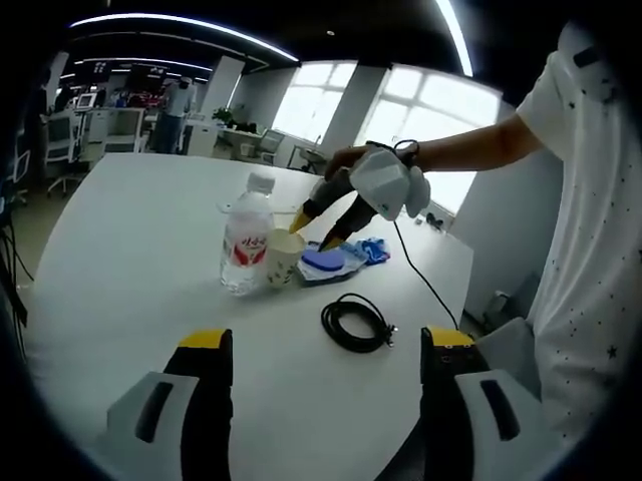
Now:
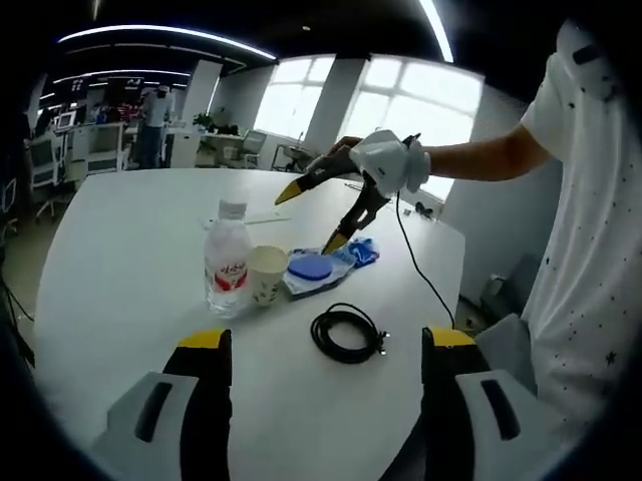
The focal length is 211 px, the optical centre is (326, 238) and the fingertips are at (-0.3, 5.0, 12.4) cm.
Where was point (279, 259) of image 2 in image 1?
[297, 242]
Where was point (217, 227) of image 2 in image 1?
[243, 202]
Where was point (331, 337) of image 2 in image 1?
[341, 325]
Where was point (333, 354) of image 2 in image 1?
[343, 341]
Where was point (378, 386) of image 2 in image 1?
[384, 377]
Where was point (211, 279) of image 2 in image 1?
[229, 251]
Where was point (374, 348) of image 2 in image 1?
[382, 339]
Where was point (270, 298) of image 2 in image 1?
[284, 280]
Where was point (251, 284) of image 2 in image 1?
[267, 263]
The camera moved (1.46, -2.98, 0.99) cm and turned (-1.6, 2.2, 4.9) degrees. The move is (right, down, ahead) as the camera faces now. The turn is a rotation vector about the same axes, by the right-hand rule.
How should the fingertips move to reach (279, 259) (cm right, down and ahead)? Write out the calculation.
Same point in image 1: (297, 242)
Lens distortion: small
Without the rotation = (297, 242) rotated by (1.6, -2.2, -4.9) degrees = (289, 239)
Shift in y = 239 − 259 = -20 px
Pixels from centre = 239 − 238 = 1 px
Depth = (focal length × move down − pixels from centre × move ahead) / shift = (211 × (-2.98) − 1 × 0.99) / (-20) = (-628.78 − 0.99) / (-20) = -629.77 / (-20) = 31.5 cm
Right of the camera ≈ -7.2 cm
Down from the camera ≈ 3.1 cm
From the fingertips = (right, down, depth) − fingertips = (-7.2, 3.1, 31.5) − (-0.3, 5.0, 12.4) = (-6.9, -1.9, 19.1) cm
Would the fingertips close on that exact spot? no
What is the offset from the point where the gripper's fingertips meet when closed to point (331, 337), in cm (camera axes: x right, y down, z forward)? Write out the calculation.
Same point in image 1: (341, 325)
Lens distortion: too large to triangulate
Estimated depth ≈ 30.8 cm
Right of the camera ≈ 0.7 cm
Down from the camera ≈ 15.6 cm
From the fingertips = (right, down, depth) − fingertips = (0.7, 15.6, 30.8) − (-0.3, 5.0, 12.4) = (1.0, 10.6, 18.4) cm
Would the fingertips close on that exact spot? no
